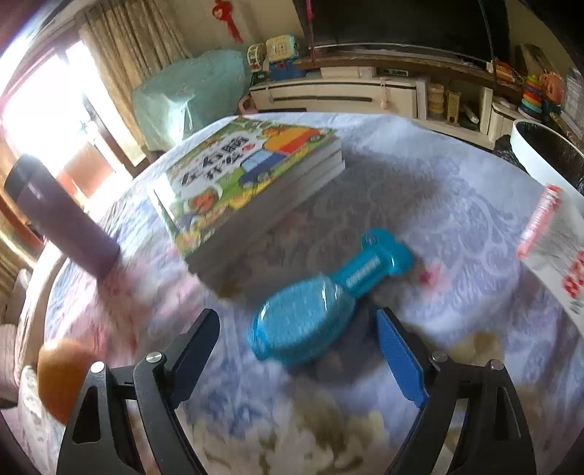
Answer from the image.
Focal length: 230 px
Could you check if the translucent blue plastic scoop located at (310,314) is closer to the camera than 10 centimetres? yes
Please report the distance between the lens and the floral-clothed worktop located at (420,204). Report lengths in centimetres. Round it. 11 centimetres
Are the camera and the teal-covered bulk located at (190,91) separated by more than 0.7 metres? yes
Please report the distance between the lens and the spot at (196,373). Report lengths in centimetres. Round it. 8 centimetres
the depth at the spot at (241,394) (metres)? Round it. 0.09 metres
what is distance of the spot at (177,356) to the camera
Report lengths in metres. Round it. 0.07 metres
